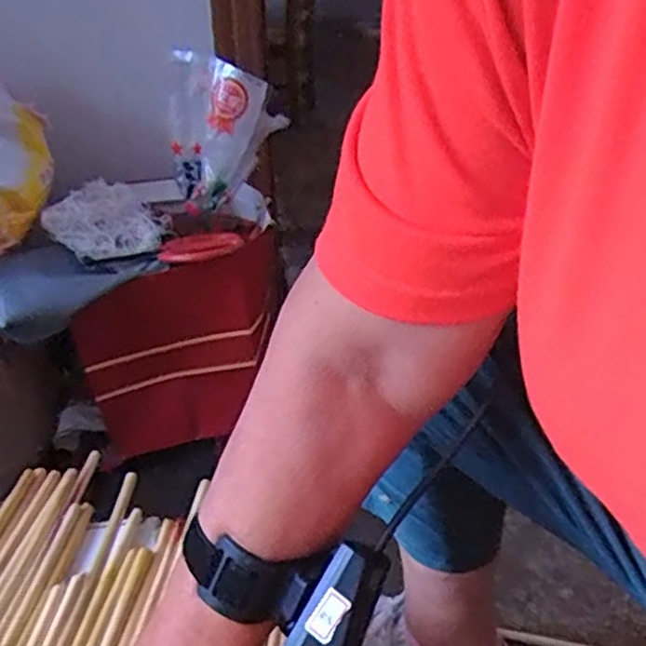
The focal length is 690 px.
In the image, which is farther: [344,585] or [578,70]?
[344,585]

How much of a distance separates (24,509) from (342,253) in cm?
36.7

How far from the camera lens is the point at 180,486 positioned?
35.48 inches

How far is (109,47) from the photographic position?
1057mm

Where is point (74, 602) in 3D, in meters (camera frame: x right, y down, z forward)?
(-0.167, 0.188, 0.466)

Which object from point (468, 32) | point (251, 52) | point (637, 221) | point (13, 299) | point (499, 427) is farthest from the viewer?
point (251, 52)

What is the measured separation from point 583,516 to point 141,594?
29.2 cm

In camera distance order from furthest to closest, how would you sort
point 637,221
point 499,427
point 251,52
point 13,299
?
point 251,52, point 13,299, point 499,427, point 637,221

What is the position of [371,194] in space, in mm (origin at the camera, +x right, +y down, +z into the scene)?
(21, -55, 294)

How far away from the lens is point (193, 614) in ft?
1.169

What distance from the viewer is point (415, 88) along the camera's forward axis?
26.0 cm

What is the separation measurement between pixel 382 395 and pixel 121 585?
0.862ft

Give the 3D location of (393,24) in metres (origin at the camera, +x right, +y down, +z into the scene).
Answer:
(0.027, -0.116, 0.269)

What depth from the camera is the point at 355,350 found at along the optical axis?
325 millimetres

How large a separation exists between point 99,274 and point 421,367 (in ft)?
1.411

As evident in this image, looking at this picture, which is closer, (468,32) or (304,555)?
(468,32)

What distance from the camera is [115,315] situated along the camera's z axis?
2.149 ft

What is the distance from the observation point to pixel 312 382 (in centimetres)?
32.8

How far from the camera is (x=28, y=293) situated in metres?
0.618

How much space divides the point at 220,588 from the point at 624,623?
574 mm

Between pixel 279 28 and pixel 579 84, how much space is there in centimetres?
88.1

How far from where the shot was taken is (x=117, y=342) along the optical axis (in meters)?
0.678

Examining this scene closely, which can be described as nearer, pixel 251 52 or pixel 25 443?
pixel 25 443
